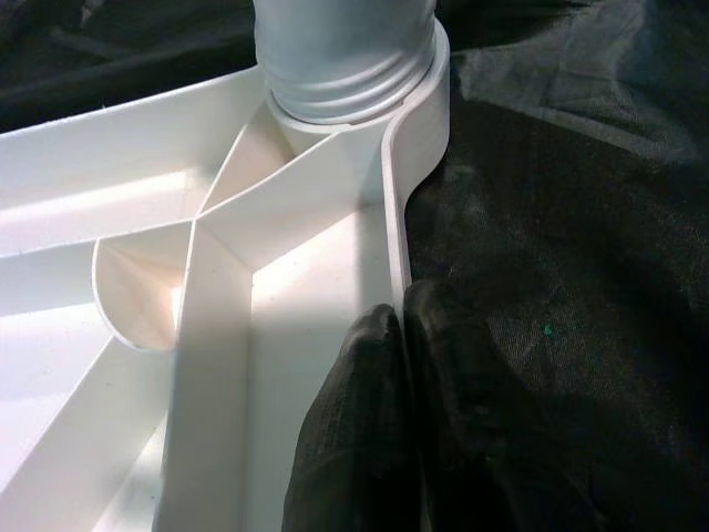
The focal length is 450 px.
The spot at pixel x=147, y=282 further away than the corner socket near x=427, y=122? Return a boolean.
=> True
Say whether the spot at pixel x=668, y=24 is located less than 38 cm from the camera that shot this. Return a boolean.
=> True
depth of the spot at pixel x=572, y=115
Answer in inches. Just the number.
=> 6.5
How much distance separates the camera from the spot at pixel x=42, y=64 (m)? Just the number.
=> 0.302
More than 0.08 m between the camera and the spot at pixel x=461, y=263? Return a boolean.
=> True
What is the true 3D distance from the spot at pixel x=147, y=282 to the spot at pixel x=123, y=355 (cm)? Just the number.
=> 4.1
